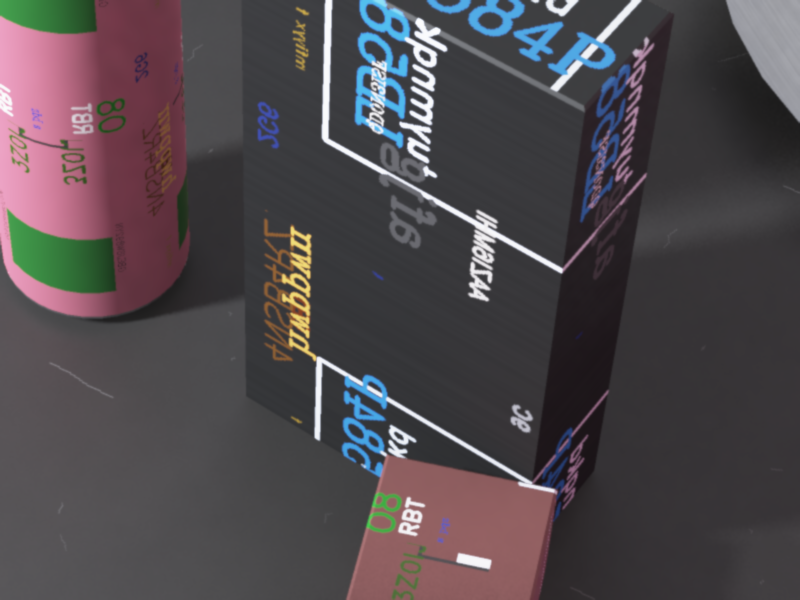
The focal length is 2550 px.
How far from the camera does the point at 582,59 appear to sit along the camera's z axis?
0.545 m

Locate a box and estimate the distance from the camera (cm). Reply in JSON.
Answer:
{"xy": [445, 222], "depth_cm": 59.3}

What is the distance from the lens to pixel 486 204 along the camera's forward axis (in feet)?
1.900

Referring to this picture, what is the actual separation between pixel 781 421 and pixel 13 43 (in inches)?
9.26

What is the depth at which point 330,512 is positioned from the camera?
68.2 centimetres

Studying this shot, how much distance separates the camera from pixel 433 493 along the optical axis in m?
0.640

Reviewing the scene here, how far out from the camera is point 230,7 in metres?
0.798

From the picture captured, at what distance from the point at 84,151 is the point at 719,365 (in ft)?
0.622

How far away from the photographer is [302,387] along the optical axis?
682 millimetres

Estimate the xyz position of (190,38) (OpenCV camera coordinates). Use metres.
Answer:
(-0.065, -0.081, 0.789)

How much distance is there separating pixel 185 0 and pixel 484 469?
218mm

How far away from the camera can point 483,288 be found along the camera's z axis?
60.1cm

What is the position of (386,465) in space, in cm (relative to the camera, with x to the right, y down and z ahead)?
(-0.3, 4.2, 64.5)

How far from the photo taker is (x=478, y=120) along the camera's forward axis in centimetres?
56.1

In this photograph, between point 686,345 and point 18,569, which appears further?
point 686,345

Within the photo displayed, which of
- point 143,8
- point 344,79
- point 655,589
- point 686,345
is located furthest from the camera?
point 686,345

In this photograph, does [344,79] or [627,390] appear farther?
[627,390]

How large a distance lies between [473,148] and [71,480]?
0.579 ft
